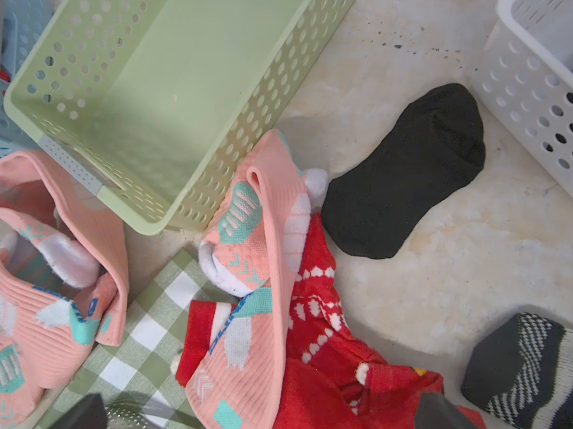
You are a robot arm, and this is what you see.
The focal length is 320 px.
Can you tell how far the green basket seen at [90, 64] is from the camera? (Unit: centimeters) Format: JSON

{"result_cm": 31.6}

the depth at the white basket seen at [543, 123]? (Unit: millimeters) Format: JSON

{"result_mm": 218}

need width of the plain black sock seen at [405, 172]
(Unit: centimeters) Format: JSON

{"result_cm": 6.5}

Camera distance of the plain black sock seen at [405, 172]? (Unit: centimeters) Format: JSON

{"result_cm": 26.1}

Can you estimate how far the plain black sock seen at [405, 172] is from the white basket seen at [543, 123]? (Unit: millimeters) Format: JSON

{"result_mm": 91}

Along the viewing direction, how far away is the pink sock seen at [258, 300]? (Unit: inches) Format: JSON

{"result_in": 10.2}

